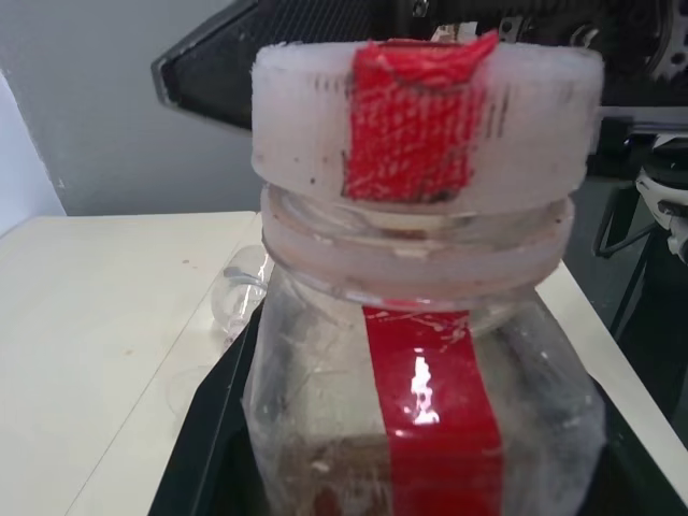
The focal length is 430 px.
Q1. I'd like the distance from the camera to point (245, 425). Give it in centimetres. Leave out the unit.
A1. 6.1

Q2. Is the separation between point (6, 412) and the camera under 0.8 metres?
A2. Yes

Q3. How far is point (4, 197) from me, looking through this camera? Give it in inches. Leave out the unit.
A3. 25.2

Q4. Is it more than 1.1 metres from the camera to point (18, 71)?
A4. No

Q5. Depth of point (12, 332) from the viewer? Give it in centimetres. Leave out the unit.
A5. 41.8

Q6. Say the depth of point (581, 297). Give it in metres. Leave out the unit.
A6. 0.414

